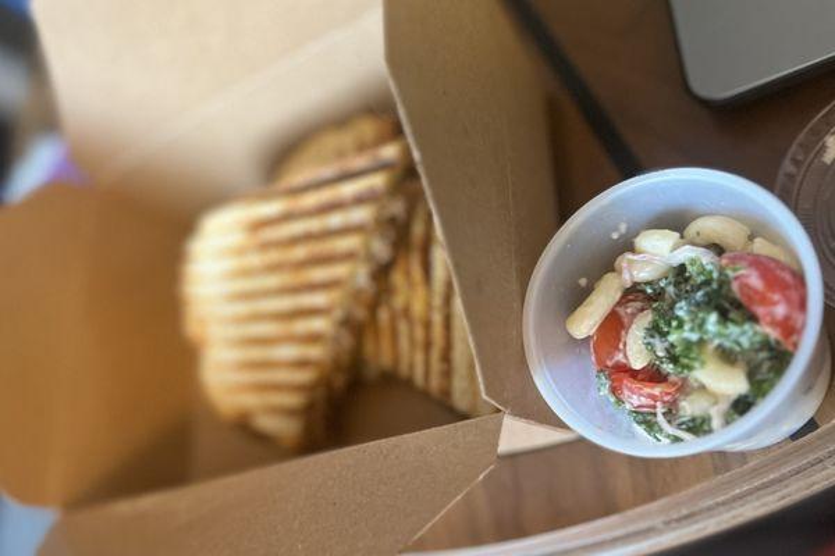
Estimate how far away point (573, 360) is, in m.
0.316
